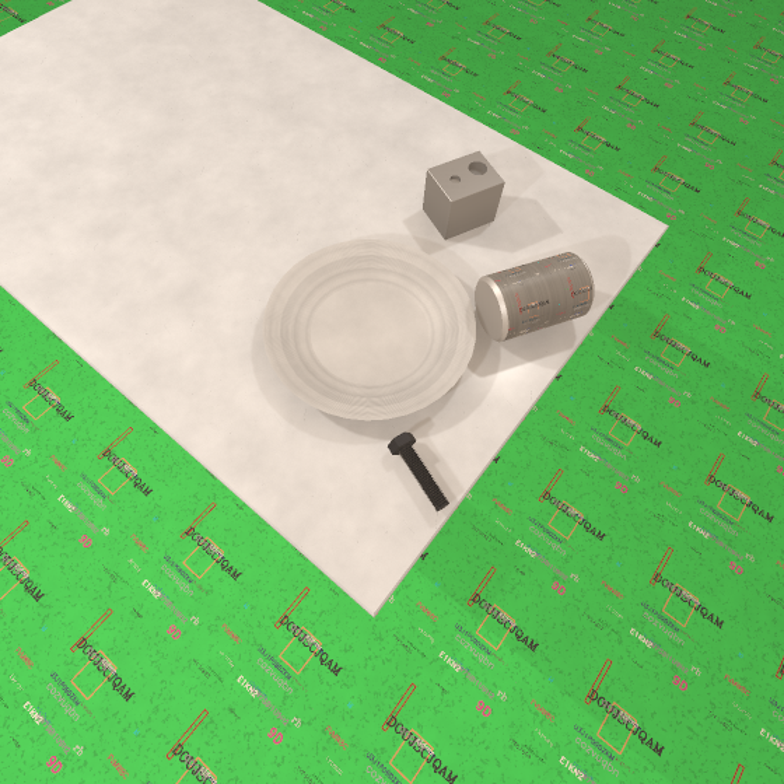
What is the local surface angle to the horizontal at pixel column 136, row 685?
0 deg
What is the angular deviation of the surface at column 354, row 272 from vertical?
69 deg
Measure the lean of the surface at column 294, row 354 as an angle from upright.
65 deg
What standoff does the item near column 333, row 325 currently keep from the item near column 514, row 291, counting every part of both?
7 millimetres
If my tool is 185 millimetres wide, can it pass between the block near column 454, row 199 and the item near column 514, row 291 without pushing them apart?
no
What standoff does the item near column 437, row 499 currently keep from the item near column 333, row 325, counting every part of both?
17 millimetres
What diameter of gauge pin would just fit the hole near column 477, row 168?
23 millimetres
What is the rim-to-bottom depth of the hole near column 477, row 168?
11 millimetres
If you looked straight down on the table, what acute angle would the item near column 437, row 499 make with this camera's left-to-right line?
59 deg
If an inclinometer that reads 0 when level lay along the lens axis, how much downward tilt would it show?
65 deg
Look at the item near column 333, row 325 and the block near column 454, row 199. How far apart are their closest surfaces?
50 millimetres
